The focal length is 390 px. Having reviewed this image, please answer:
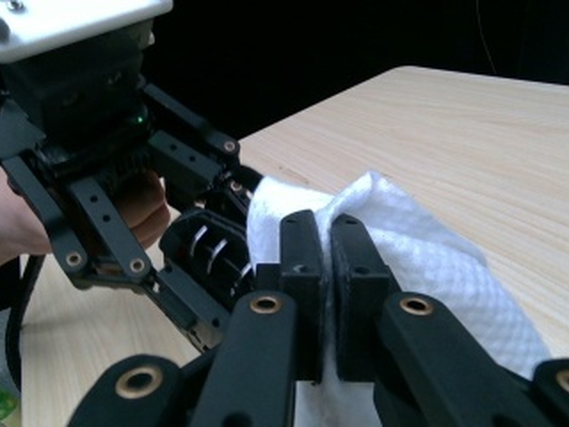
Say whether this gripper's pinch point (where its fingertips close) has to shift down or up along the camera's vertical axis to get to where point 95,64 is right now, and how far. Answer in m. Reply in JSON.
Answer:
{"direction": "up", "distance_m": 0.057}

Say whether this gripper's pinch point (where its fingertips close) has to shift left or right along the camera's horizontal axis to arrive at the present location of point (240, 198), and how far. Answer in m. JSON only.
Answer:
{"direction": "left", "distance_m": 0.026}

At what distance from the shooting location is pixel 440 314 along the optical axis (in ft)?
0.217

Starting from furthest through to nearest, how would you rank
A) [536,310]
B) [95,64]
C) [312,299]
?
[536,310], [95,64], [312,299]

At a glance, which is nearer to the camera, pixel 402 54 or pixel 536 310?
pixel 536 310

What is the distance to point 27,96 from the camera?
0.128m

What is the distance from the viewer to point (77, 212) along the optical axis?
15.8cm

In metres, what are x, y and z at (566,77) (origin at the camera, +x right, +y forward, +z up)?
(0.916, 1.261, 0.443)

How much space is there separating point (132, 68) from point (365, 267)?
11.8cm

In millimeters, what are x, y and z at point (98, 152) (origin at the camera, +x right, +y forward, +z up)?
(-76, 155, 25)

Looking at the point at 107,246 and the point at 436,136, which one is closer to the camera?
the point at 107,246

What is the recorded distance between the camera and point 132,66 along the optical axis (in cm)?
14.2

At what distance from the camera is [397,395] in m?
0.066

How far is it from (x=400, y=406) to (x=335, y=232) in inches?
1.64

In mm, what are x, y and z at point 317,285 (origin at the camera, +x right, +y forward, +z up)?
(6, 76, -14)

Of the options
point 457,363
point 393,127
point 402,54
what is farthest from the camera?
point 402,54

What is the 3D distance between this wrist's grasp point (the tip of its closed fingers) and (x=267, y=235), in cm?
1.5

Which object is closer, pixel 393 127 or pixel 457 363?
pixel 457 363

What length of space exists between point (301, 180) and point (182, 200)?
22.4 centimetres

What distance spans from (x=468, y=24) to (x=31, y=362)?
4.579 feet

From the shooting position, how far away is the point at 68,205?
6.24 inches

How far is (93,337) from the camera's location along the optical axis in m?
0.289

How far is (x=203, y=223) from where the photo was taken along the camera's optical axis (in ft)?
0.487

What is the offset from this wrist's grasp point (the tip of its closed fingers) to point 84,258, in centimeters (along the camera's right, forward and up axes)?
(-8.0, 2.8, -1.0)

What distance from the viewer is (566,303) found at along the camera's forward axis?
225mm

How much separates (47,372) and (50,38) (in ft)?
0.822

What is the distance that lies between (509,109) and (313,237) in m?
0.434
